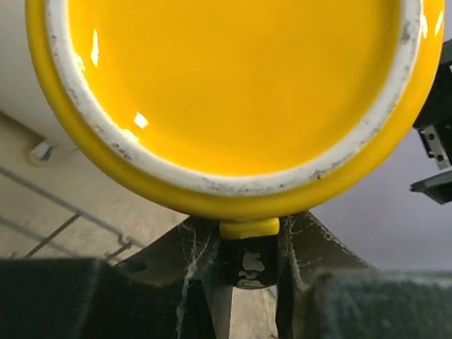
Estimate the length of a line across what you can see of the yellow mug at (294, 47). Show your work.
True span: about 7.9 cm
Endpoints: (31, 47), (440, 47)
Span in pixels = 440 - 31 = 409 px
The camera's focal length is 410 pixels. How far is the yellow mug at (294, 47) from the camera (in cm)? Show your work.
Depth = focal length * true span / span in pixels = 410 * 7.9 / 409 = 7.9 cm
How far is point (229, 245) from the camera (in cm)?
9.7
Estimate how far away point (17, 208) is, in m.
0.418
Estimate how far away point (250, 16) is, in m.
0.077
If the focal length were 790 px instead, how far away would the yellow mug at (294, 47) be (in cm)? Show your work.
Depth = focal length * true span / span in pixels = 790 * 7.9 / 409 = 15.3 cm
